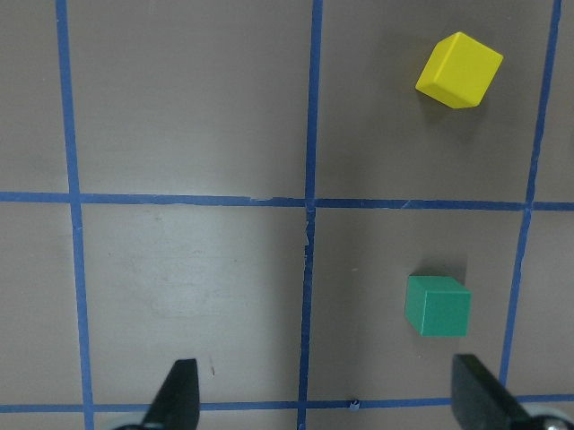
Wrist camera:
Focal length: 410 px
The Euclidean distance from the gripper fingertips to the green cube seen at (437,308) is 29.5 cm.
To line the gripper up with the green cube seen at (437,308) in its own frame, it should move 13.7 cm to the right and 6.3 cm down.
